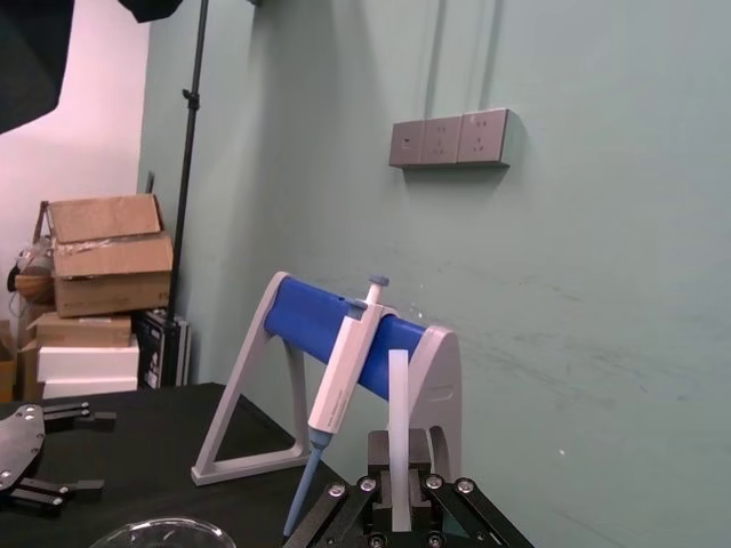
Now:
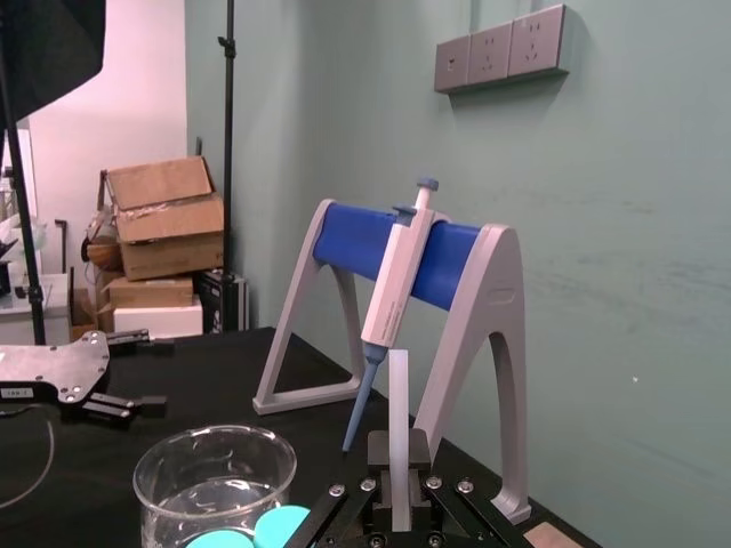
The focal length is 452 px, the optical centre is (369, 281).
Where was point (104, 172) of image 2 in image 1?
[45, 203]
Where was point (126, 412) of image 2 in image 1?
[58, 499]
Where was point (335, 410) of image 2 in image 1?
[277, 480]
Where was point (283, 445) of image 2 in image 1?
[228, 542]
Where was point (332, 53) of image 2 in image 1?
[295, 113]
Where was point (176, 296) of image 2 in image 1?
[112, 336]
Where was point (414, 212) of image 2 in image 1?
[364, 307]
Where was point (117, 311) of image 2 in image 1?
[43, 349]
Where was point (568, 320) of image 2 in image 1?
[503, 392]
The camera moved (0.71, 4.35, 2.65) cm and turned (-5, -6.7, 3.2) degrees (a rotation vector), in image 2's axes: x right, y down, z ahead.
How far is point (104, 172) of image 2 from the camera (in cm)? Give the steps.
Match in image 1: (45, 203)
Lens distortion: small
Corrected for the turn = (45, 203) rotated by (5, 6.7, -3.2) degrees = (110, 185)
Disparity in y = 185 - 172 = 13 px
Pixels from centre = 185 - 281 = -96 px
Depth = (focal length * move down - pixels from centre * move ahead) / disparity = (452 * 4.35 - (-96) * 2.65) / 13 = (1966.2 - (-254.4)) / 13 = 2220.6 / 13 = 170.8 cm
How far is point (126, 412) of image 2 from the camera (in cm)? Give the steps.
Match in image 1: (58, 499)
Lens distortion: small
Corrected for the turn = (58, 499) rotated by (5, 6.7, -3.2) degrees = (150, 454)
Disparity in y = 454 - 412 = 42 px
Pixels from centre = 454 - 281 = 173 px
Depth = (focal length * move down - pixels from centre * move ahead) / disparity = (452 * 4.35 - 173 * 2.65) / 42 = (1966.2 - 458.45) / 42 = 1507.75 / 42 = 35.9 cm
